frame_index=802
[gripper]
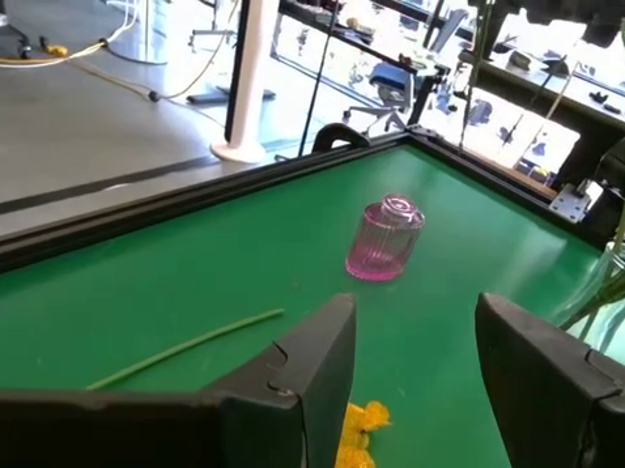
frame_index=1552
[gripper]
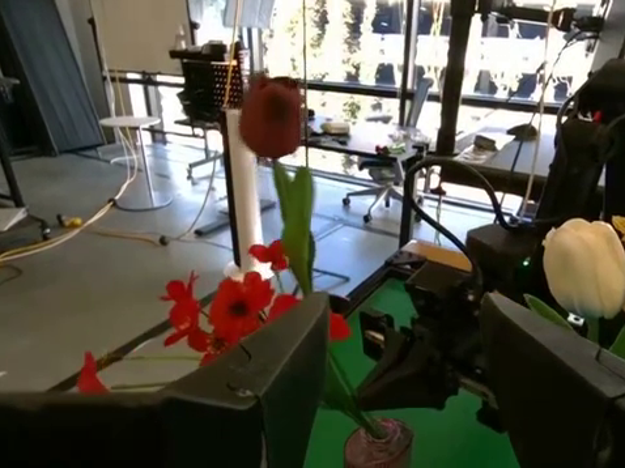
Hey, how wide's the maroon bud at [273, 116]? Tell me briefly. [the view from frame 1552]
In reality, the maroon bud at [273, 116] is 1.3 in wide.
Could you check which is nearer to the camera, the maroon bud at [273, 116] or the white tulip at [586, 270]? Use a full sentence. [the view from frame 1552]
Looking at the maroon bud at [273, 116] and the white tulip at [586, 270], what sits nearer the lens is the white tulip.
